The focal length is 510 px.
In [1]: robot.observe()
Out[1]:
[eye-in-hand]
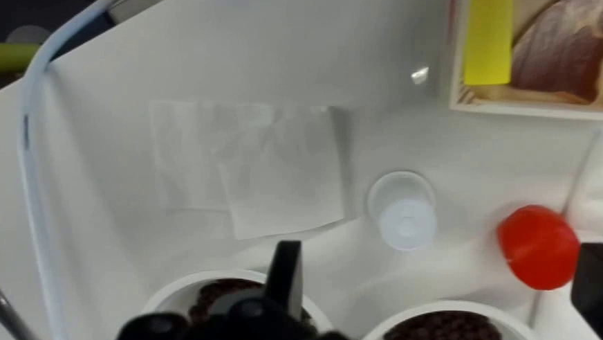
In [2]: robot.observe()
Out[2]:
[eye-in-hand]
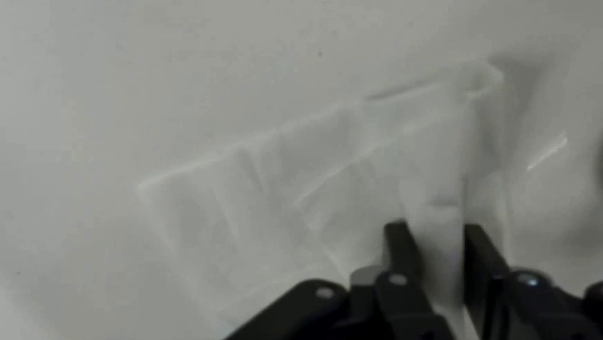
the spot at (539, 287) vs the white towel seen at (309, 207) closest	the spot at (539, 287)
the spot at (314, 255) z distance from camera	6.9 inches
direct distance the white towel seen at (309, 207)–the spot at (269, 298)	1.5 inches
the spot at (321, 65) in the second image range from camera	6.2 inches
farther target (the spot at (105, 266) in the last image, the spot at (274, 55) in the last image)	the spot at (105, 266) in the last image
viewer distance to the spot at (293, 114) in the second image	6.4 inches
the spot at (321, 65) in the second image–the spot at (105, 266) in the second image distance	4.0 inches
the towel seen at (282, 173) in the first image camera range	15.0 inches
